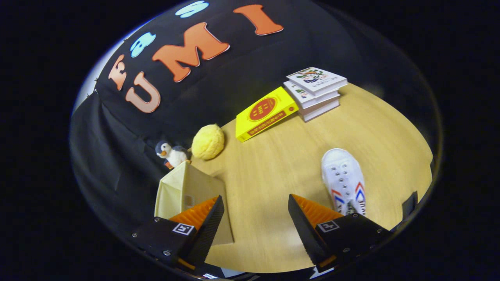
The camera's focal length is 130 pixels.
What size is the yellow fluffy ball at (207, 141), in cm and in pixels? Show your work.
Physical span ≈ 13.5 cm
Endpoints: (192, 141), (224, 141)
Span in the image = 224 − 192 = 32 px
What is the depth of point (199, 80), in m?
0.56
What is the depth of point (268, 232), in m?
0.23
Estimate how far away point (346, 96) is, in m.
0.37
